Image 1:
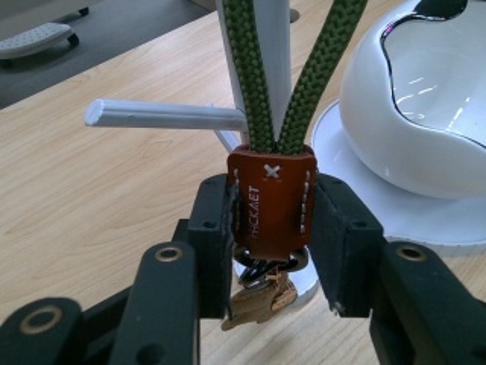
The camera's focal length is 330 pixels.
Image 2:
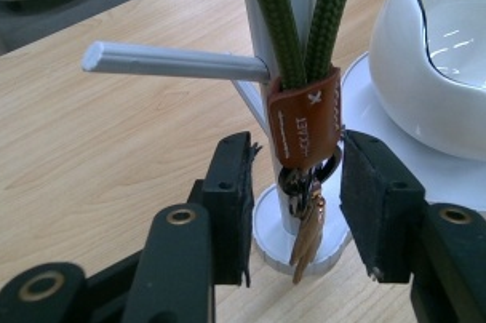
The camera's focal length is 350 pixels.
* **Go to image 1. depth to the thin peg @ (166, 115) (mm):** 89
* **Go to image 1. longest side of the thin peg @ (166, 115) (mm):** 40
